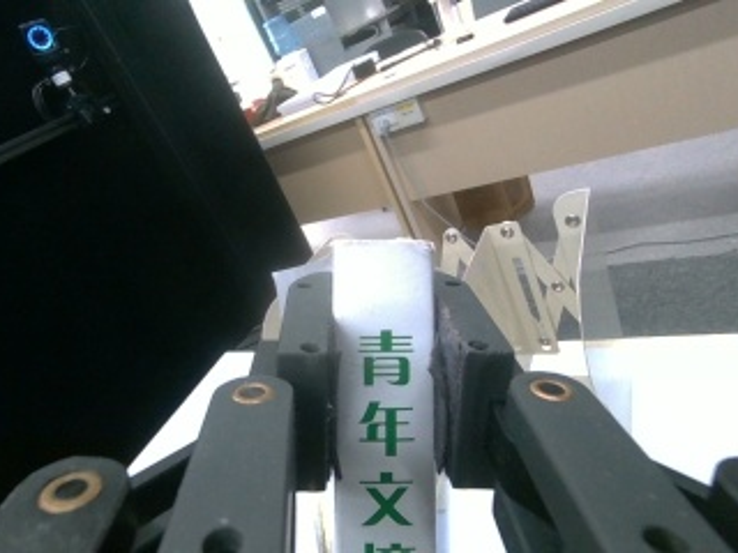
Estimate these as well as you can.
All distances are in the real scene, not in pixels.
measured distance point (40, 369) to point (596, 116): 160 centimetres
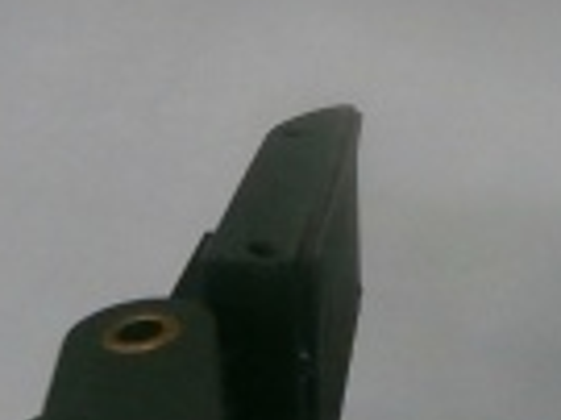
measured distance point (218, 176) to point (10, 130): 5 centimetres
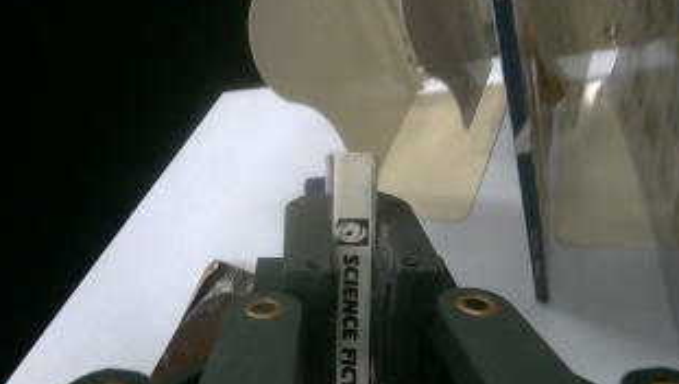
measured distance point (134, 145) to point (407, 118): 115 centimetres
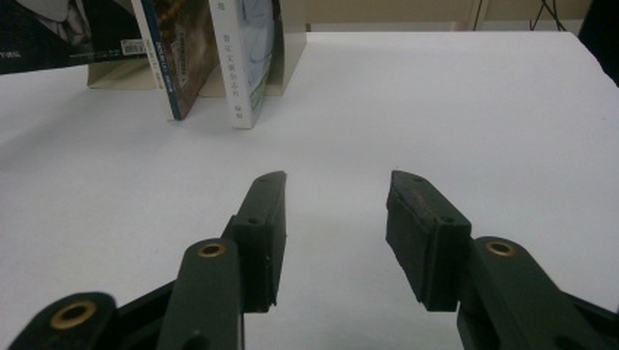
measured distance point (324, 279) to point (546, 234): 11 centimetres
